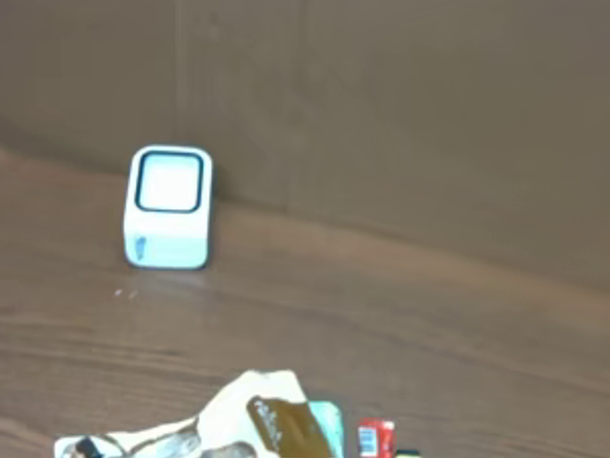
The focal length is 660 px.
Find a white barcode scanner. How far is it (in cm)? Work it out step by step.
Pixel: (169, 190)
Edge pixels: (164, 266), (171, 146)
Apparent span = sqrt((171 - 164)^2 + (266 - 146)^2) = 120 px
Physical span ≈ 14.1 cm
Depth = focal length * physical span / apparent span = 660 * 14.1 / 120 = 77.5 cm
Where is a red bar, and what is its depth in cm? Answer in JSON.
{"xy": [377, 434], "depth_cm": 61.8}
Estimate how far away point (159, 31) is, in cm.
73.7
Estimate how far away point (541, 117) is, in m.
0.69
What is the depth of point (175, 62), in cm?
75.7
